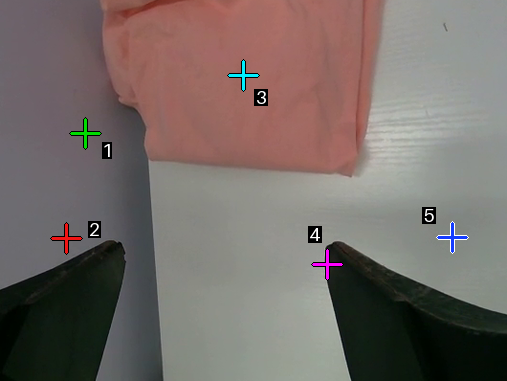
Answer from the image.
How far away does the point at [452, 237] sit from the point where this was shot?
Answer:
Around 0.285 m.
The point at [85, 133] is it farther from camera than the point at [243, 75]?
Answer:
Yep
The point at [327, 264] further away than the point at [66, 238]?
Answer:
Nope
